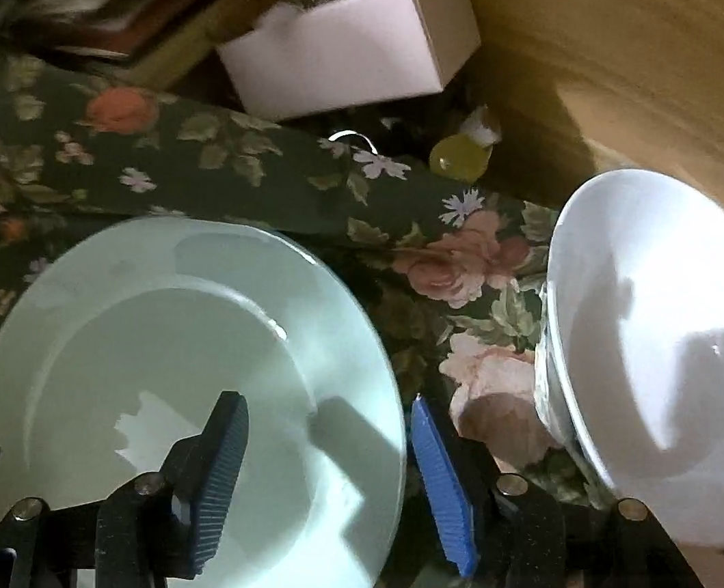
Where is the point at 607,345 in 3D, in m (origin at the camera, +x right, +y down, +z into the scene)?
(0.107, 0.021, 0.160)

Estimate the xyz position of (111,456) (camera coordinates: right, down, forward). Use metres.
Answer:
(-0.095, 0.063, 0.133)

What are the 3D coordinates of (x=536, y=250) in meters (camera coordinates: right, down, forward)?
(0.066, -0.016, 0.151)

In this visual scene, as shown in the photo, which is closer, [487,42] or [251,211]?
[251,211]

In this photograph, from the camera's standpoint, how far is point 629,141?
5.83 inches

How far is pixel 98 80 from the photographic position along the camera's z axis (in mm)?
88

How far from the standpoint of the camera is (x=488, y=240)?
14.2 centimetres

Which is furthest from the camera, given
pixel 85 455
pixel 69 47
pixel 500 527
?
pixel 85 455

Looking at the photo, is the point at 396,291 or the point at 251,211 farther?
the point at 396,291

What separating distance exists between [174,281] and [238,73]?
86 mm

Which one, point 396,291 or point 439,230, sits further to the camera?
point 396,291

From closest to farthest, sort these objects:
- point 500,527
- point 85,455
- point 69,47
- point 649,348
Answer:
point 500,527
point 69,47
point 85,455
point 649,348

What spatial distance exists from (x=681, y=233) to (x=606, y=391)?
0.076 meters

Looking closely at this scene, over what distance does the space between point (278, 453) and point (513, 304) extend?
0.107 metres

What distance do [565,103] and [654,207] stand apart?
5.7 centimetres

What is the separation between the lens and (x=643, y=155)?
0.487ft

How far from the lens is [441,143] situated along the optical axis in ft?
0.423

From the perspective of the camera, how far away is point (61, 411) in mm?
140

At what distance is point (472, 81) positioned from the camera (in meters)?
0.165

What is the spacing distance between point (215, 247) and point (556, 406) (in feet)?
0.441

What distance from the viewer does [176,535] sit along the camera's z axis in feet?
0.205

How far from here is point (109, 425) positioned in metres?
0.139

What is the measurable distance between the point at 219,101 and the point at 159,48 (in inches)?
1.24
